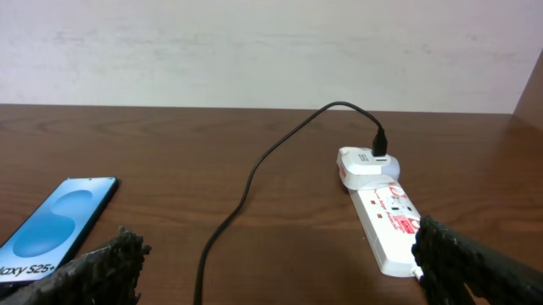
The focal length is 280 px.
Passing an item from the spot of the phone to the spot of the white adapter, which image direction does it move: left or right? right
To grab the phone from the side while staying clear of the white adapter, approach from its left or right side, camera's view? left
